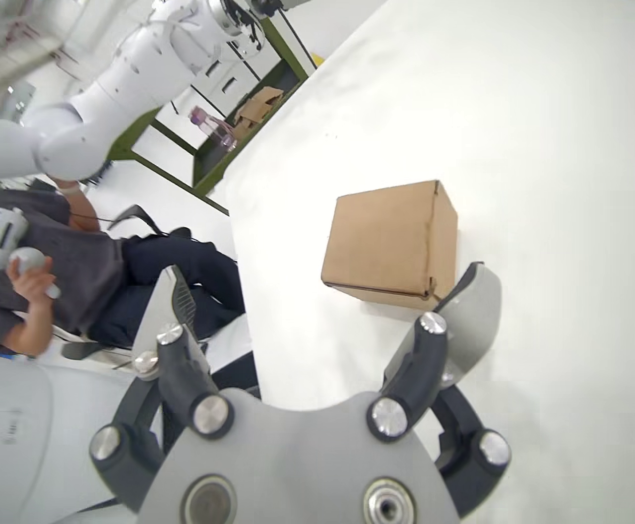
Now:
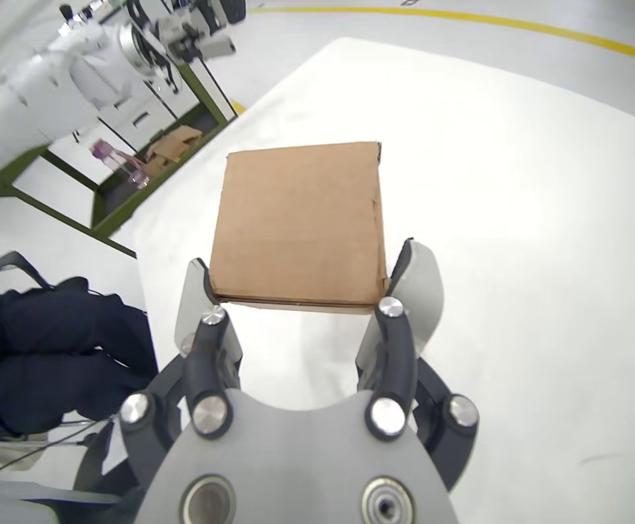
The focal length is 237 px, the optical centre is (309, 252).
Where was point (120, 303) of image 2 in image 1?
[214, 249]
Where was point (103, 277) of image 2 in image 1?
[202, 228]
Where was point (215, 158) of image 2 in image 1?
[294, 113]
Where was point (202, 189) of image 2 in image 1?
[282, 145]
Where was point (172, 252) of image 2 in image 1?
[256, 203]
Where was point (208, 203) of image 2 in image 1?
[287, 157]
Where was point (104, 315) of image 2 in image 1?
[202, 259]
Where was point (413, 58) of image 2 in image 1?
out of view
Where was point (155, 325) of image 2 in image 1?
[242, 264]
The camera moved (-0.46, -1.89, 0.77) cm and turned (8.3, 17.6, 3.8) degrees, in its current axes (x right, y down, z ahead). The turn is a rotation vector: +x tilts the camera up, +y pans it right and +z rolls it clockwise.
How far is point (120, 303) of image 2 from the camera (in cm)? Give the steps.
Match in image 1: (214, 249)
Lens distortion: small
Without the rotation = (214, 249) rotated by (-8.3, -17.6, -3.8) degrees = (113, 297)
Shift in x = 113 - 120 = -7 px, too small to triangulate
Estimated depth ~ 67.7 cm
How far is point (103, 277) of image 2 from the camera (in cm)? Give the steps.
Match in image 1: (202, 228)
Lens distortion: too large to triangulate
Estimated depth ~ 162.3 cm
